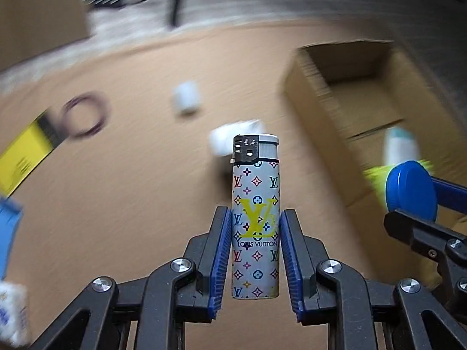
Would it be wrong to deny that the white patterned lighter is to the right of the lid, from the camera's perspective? No.
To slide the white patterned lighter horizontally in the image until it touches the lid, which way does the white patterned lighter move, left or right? Right.
